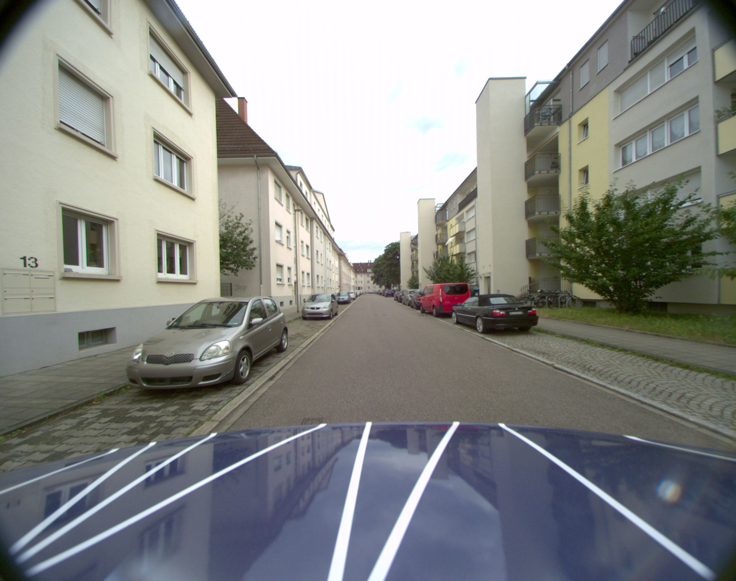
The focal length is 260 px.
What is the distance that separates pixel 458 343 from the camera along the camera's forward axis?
8110mm

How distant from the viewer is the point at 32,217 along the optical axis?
4897 millimetres

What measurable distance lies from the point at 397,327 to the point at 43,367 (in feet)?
31.9

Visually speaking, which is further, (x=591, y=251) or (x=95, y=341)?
(x=591, y=251)

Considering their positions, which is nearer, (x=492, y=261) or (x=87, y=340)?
(x=87, y=340)

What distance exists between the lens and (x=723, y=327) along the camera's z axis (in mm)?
6576

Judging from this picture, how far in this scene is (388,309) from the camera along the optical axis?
67.8 ft

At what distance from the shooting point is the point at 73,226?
6.88 metres

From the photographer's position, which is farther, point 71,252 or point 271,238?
point 271,238

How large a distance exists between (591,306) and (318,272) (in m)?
25.9

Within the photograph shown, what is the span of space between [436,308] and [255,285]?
11.8m

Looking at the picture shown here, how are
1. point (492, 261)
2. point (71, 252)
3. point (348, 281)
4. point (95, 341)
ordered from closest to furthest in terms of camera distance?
point (71, 252)
point (95, 341)
point (492, 261)
point (348, 281)

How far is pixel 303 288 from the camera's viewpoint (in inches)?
1026

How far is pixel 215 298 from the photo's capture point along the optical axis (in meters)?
10.8

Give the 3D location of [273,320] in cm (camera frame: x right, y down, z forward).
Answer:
(-238, 66, 637)

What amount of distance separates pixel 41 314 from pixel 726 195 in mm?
20147

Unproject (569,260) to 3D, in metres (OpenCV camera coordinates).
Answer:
(8.00, -1.33, 10.33)

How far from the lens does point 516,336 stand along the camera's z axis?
884cm

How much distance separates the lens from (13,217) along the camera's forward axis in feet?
15.2

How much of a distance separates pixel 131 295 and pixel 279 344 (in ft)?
13.3

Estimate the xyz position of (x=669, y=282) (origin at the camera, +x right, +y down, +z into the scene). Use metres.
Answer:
(11.05, -0.41, 9.51)

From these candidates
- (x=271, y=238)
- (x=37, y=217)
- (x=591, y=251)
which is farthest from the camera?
(x=271, y=238)

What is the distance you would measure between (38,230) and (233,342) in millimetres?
4622
